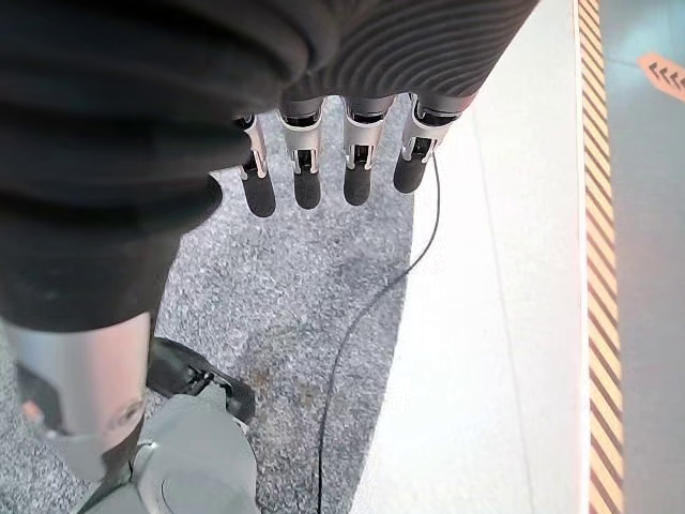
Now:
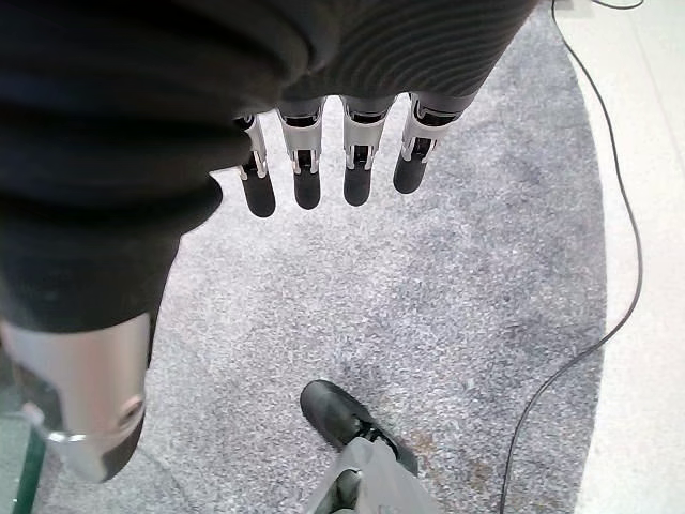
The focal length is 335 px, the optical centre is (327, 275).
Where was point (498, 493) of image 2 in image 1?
[323, 406]
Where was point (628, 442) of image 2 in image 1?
[420, 349]
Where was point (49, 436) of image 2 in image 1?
on the gripper
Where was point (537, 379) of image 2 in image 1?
[357, 307]
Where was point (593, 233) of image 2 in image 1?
hidden
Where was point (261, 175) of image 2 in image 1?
on the gripper
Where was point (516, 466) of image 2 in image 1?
[338, 381]
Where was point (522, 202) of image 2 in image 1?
hidden
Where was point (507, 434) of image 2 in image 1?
[332, 356]
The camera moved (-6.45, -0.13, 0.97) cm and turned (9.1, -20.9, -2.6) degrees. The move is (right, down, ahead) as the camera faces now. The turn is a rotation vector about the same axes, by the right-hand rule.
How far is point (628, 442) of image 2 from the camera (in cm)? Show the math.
In image 1: (420, 349)
Lens distortion: small
With the camera's turn undone = (420, 349) rotated by (-9.1, 20.9, 2.6) degrees = (579, 438)
Parallax in x = 579 - 628 = -49 px
Pixels from centre = 579 - 327 = 252 px
Depth = (focal length * move right - pixels from centre * move ahead) / parallax = (335 * (-6.45) - 252 * 0.97) / (-49) = (-2160.75 - 244.44) / (-49) = -2405.19 / (-49) = 49.1 cm
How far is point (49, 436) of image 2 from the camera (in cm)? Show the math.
In image 1: it moves with the camera, so can't triangulate
Depth by eye: about 6.4 cm
